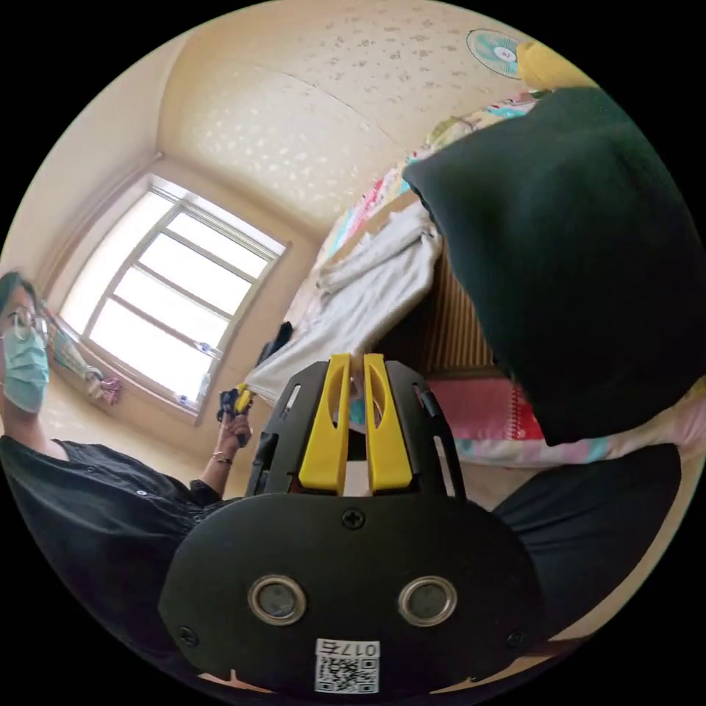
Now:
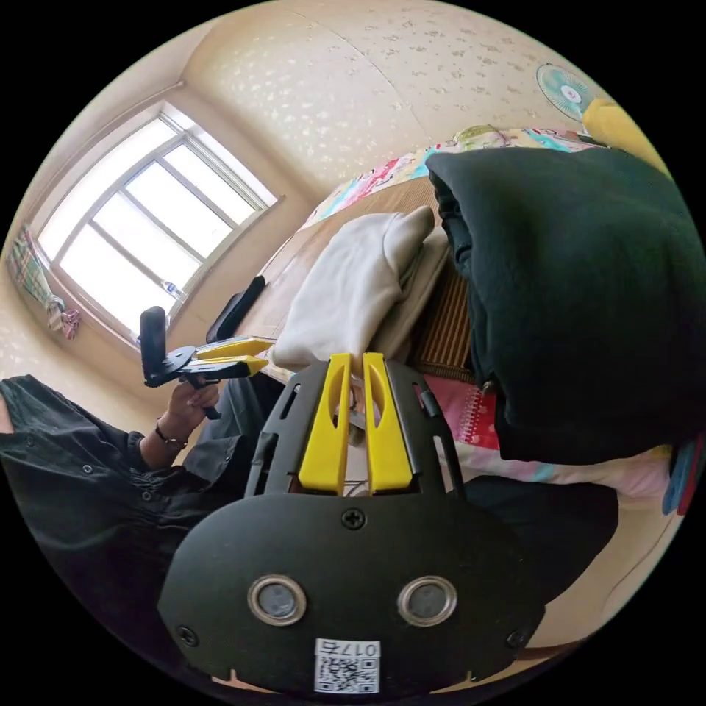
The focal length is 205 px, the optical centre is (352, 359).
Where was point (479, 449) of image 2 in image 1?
[528, 443]
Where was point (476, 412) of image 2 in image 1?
[516, 406]
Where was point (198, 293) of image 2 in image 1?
[231, 348]
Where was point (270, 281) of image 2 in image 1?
[296, 324]
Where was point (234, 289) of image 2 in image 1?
[265, 339]
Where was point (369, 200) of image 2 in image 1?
[368, 225]
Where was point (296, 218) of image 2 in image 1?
[307, 260]
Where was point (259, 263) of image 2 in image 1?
[283, 310]
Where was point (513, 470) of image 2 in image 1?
[567, 455]
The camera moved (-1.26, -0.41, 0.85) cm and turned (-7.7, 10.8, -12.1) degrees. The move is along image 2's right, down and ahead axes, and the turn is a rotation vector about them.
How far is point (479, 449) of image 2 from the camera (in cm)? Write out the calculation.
Same point in image 1: (528, 443)
Lens distortion: too large to triangulate
Depth by eye ≈ 20.4 cm
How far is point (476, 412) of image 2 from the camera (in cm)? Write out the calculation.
Same point in image 1: (516, 406)
Lens distortion: too large to triangulate
Depth by eye ≈ 21.2 cm
